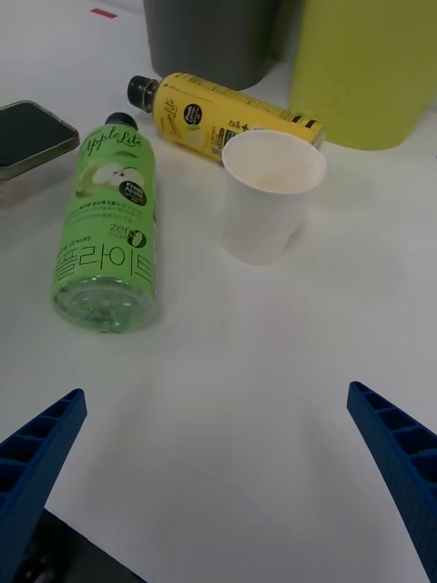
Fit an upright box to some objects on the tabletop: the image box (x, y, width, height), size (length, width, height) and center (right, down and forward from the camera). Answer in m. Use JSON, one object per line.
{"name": "green plastic bottle", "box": [52, 113, 104, 219], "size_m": [0.193, 0.057, 0.065], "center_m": [-0.077, -0.066, 0.274]}

